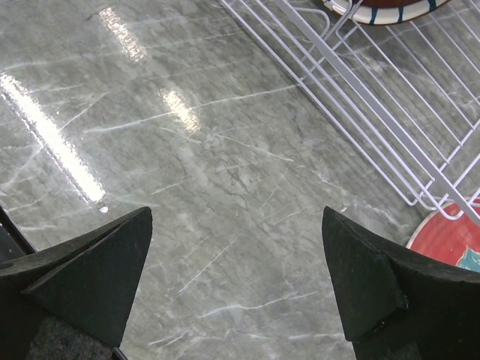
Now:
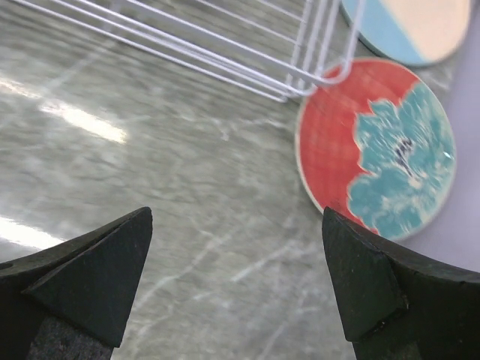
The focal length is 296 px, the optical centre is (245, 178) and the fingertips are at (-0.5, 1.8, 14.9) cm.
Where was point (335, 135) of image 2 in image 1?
[440, 257]
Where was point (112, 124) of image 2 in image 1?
[262, 153]
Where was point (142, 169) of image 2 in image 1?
[266, 201]
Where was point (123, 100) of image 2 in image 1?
[279, 137]
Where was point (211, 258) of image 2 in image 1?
[282, 308]
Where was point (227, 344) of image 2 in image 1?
out of view
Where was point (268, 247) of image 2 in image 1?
[332, 323]
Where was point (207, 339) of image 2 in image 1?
out of view
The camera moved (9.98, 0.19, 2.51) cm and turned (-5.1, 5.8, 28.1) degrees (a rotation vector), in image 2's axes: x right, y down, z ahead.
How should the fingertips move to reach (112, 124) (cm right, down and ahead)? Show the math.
In image 1: (262, 153)
Lens distortion: small
With the camera's turn undone = (262, 153) rotated by (5.1, -5.8, -28.1) degrees = (213, 129)
Parallax in x = 213 - 112 = 101 px
Pixels from centre = 213 - 245 = -32 px
Depth = (focal length × move right - pixels from centre × move ahead) / parallax = (296 × 9.98 - (-32) × 2.51) / 101 = (2954.08 - (-80.32)) / 101 = 3034.4 / 101 = 30.0 cm
Right of the camera = (x - centre x) × depth / focal length = (112 - 245) × 30.0 / 296 = -13.5 cm
Down from the camera = (y - centre y) × depth / focal length = (124 - 178) × 30.0 / 296 = -5.5 cm
Offset = (right, down, depth) - fingertips = (-13.5, -5.5, 30.0) - (-0.5, 1.8, 14.9) = (-13.0, -7.3, 15.1) cm
Between the fingers? no
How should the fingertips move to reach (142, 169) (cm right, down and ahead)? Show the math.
In image 1: (266, 201)
Lens distortion: small
With the camera's turn undone = (266, 201) rotated by (5.1, -5.8, -28.1) degrees = (239, 170)
Parallax in x = 239 - 142 = 97 px
Pixels from centre = 239 - 245 = -6 px
Depth = (focal length × move right - pixels from centre × move ahead) / parallax = (296 × 9.98 - (-6) × 2.51) / 97 = (2954.08 - (-15.06)) / 97 = 2969.14 / 97 = 30.6 cm
Right of the camera = (x - centre x) × depth / focal length = (142 - 245) × 30.6 / 296 = -10.6 cm
Down from the camera = (y - centre y) × depth / focal length = (169 - 178) × 30.6 / 296 = -0.9 cm
Offset = (right, down, depth) - fingertips = (-10.6, -0.9, 30.6) - (-0.5, 1.8, 14.9) = (-10.1, -2.7, 15.7) cm
Between the fingers? no
